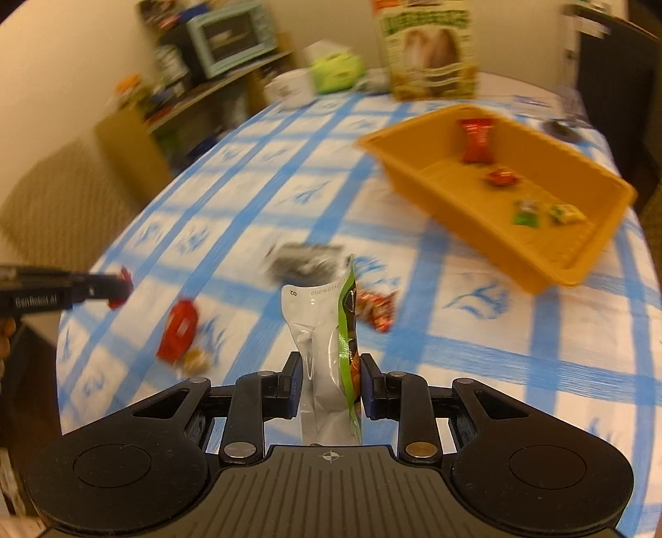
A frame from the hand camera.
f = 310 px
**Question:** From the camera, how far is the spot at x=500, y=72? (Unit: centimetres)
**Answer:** Approximately 87.7 cm

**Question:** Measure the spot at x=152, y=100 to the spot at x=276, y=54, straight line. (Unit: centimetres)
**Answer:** Approximately 64.4 cm

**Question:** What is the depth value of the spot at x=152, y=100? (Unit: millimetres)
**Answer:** Approximately 926 mm

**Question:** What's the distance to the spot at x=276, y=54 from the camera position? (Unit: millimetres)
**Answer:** Approximately 1180 mm

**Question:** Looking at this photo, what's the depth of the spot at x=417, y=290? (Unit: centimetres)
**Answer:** Approximately 26.8 cm

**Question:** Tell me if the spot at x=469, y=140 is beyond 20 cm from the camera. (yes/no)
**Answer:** Yes

